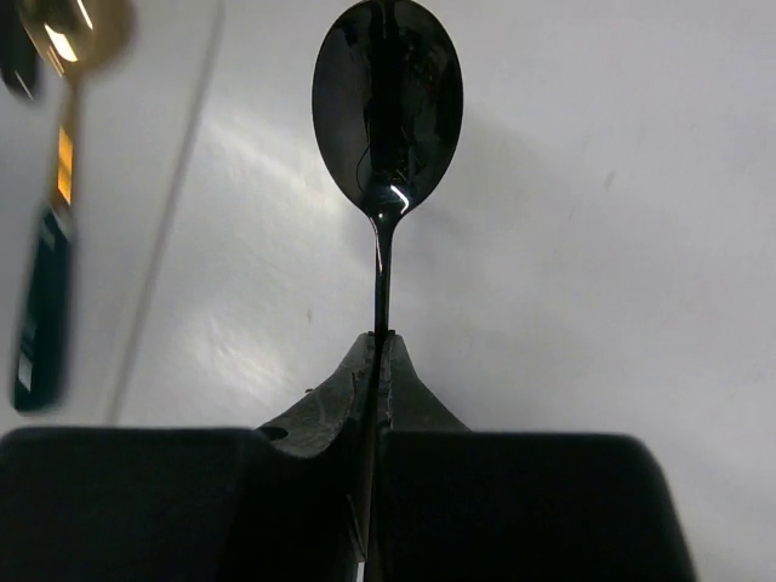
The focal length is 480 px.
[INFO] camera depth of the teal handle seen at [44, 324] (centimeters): 19
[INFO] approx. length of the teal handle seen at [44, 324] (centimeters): 8
